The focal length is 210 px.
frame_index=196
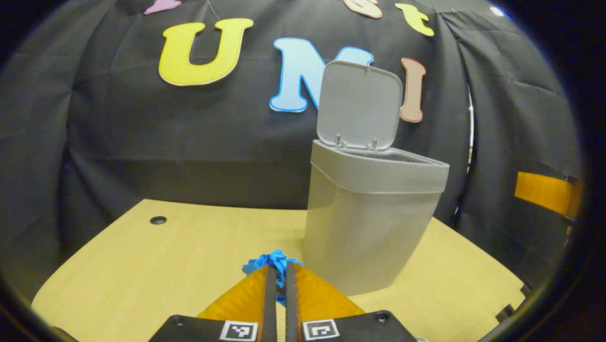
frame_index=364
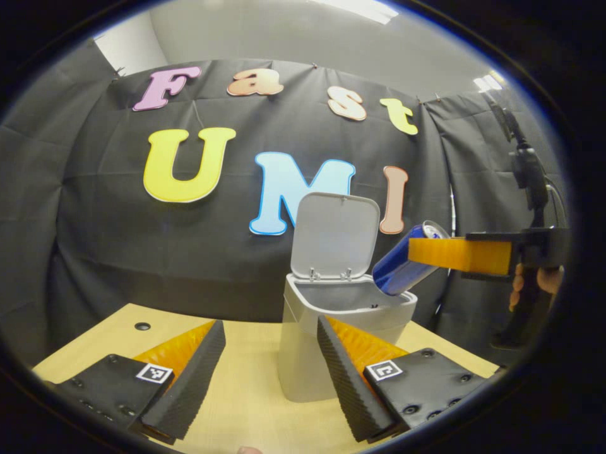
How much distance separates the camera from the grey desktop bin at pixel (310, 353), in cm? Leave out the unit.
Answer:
24.6
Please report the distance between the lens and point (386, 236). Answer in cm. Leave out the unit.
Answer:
79.8
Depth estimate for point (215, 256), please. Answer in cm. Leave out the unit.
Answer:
62.1
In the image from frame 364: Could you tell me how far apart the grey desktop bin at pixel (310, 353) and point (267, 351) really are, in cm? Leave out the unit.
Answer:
31.7
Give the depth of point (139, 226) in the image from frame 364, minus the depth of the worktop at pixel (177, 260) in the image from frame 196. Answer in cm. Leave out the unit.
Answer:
19.8
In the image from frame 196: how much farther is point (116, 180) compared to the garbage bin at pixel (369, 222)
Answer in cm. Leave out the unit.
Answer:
30.9
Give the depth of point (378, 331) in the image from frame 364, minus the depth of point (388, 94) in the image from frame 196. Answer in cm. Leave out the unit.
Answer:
-17.9
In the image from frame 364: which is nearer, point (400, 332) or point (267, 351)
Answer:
point (400, 332)
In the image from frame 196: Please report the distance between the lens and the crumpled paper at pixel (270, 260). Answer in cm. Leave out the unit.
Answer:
14.1
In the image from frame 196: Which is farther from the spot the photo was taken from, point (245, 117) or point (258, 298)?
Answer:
point (245, 117)
